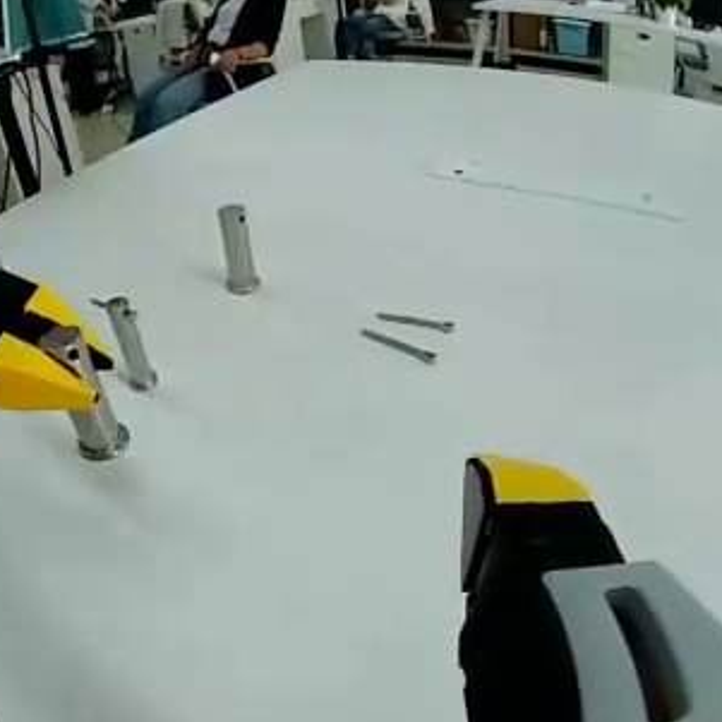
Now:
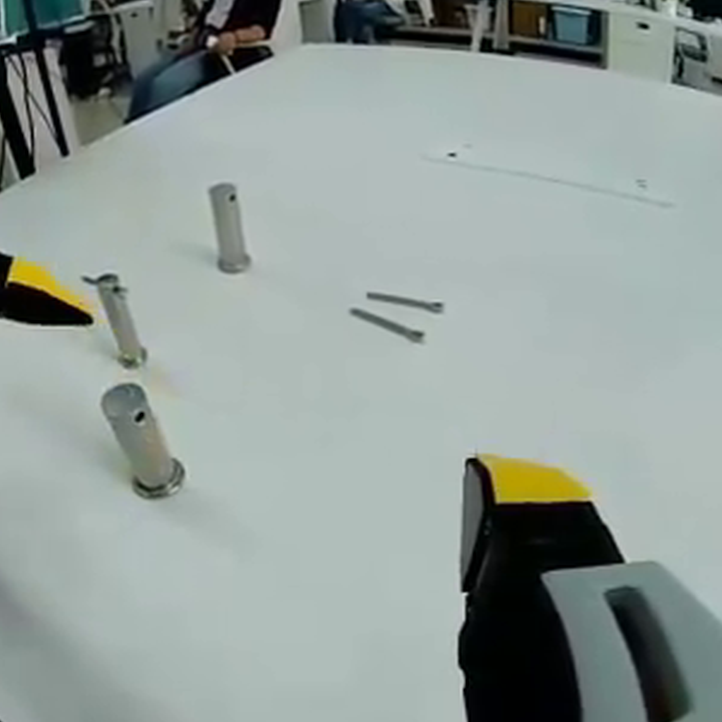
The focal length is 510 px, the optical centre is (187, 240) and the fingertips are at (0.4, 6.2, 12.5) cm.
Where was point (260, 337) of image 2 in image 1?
[270, 358]
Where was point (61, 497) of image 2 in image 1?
[65, 508]
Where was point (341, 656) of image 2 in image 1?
[346, 668]
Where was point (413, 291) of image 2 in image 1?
[424, 311]
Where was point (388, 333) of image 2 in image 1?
[399, 354]
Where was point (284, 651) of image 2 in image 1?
[289, 663]
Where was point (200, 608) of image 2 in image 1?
[205, 619]
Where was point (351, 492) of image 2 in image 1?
[360, 511]
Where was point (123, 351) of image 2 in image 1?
[133, 374]
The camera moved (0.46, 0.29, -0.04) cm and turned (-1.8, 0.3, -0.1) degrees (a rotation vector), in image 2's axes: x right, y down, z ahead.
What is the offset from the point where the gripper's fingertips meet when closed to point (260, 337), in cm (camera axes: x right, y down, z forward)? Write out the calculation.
In image 1: (270, 358)
Lens distortion: small
Corrected for the turn = (270, 358) rotated by (1.8, -0.3, 0.1) degrees = (267, 341)
Disparity in x = 267 - 260 = 7 px, too small to triangulate
Estimated depth ~ 31.4 cm
Right of the camera ~ 4.6 cm
Down from the camera ~ 6.1 cm
From the fingertips = (right, down, depth) - fingertips = (4.6, 6.1, 31.4) - (0.4, 6.2, 12.5) = (4.2, -0.1, 18.9) cm
Between the fingers? no
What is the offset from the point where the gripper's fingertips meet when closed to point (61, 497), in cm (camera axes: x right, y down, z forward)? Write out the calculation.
In image 1: (65, 508)
Lens distortion: too large to triangulate
Estimated depth ~ 23.2 cm
Right of the camera ~ -6.5 cm
Down from the camera ~ 13.2 cm
From the fingertips = (right, down, depth) - fingertips = (-6.5, 13.2, 23.2) - (0.4, 6.2, 12.5) = (-6.9, 7.0, 10.7) cm
Between the fingers? no
